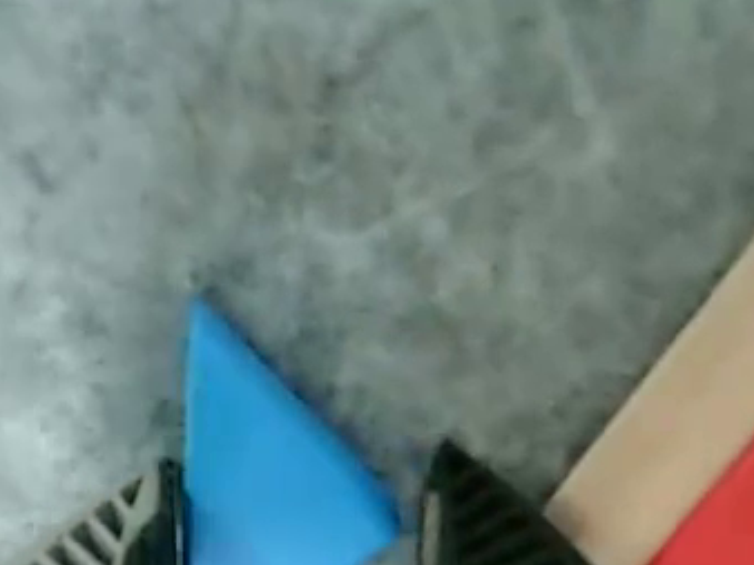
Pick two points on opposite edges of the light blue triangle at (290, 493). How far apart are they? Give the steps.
Physical span ≈ 2.3 cm
Edge pixels: (185, 491), (390, 495)
Apparent span = √((390 − 185)² + (495 − 491)²) = 205 px
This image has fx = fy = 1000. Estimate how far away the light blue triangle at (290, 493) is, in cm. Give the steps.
Depth = focal length × physical span ÷ apparent span = 1000 × 2.3 ÷ 205 = 11.2 cm
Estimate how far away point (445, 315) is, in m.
0.113
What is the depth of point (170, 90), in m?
0.103
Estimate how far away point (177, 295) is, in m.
0.110
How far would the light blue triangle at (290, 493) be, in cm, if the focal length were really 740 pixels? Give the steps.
Depth = focal length × physical span ÷ apparent span = 740 × 2.3 ÷ 205 = 8.3 cm
